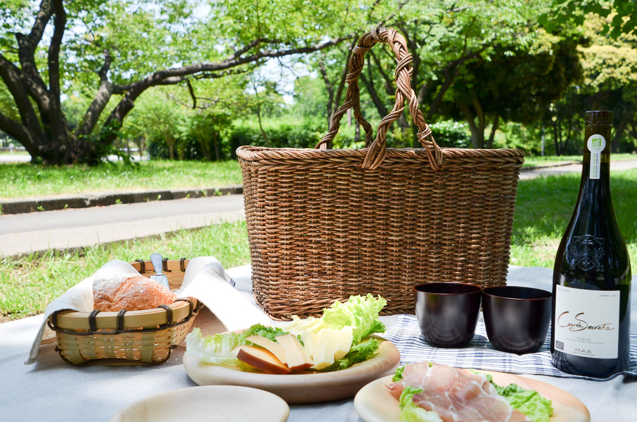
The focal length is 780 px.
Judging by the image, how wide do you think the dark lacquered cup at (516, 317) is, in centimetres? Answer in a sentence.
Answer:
The physical width of the dark lacquered cup at (516, 317) comes out to 8.9cm.
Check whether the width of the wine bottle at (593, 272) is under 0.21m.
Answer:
yep
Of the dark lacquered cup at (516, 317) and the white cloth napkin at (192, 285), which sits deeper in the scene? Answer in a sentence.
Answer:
Of the dark lacquered cup at (516, 317) and the white cloth napkin at (192, 285), the more distant from the viewpoint is the white cloth napkin.
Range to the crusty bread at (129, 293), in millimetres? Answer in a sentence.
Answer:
Seen from the camera, the crusty bread at (129, 293) lies at a depth of 979mm.
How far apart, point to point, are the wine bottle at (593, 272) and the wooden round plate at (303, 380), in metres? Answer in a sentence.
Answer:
The actual distance between the wine bottle at (593, 272) and the wooden round plate at (303, 380) is close to 0.350m.
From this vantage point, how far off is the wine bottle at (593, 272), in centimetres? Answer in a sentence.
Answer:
The wine bottle at (593, 272) appears at a camera distance of 88.5cm.
